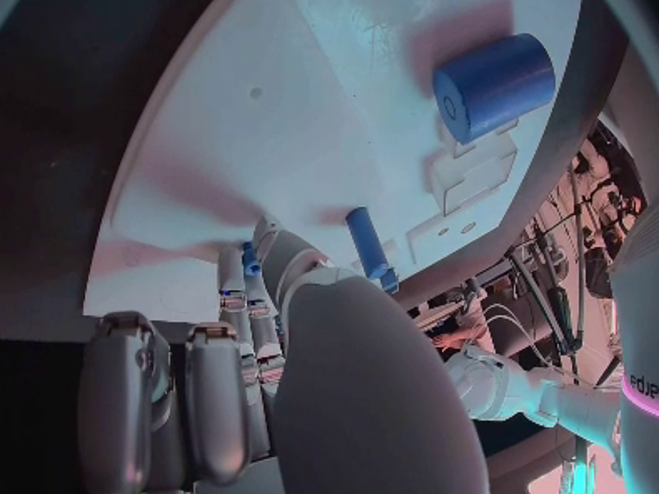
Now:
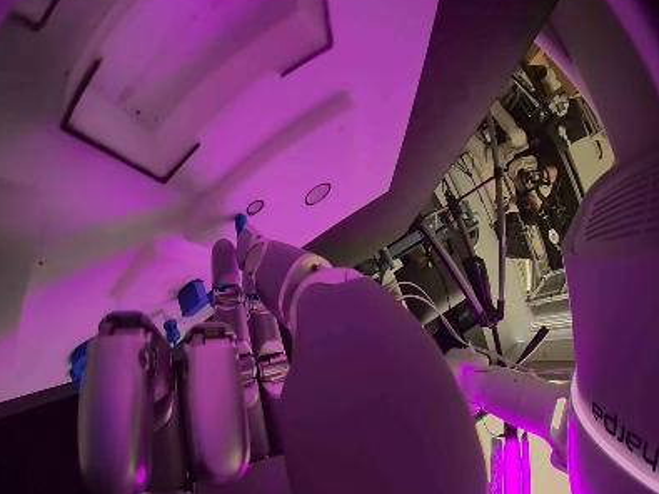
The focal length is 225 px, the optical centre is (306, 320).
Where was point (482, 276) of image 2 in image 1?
[564, 305]
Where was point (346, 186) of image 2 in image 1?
[478, 224]
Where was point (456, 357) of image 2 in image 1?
[535, 374]
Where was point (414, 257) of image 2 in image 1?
[499, 288]
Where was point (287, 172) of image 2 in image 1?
[462, 216]
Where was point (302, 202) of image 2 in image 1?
[458, 231]
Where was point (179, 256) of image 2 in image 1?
[399, 249]
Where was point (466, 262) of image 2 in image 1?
[550, 293]
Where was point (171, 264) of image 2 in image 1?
[392, 253]
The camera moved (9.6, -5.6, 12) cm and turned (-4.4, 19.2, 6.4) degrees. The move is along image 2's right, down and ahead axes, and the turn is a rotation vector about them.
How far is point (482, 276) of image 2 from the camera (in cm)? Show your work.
Same point in image 1: (564, 305)
Lens distortion: too large to triangulate
Estimated depth ≈ 55.5 cm
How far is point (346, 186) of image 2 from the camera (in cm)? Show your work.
Same point in image 1: (478, 224)
Lens distortion: too large to triangulate
Estimated depth ≈ 17.4 cm
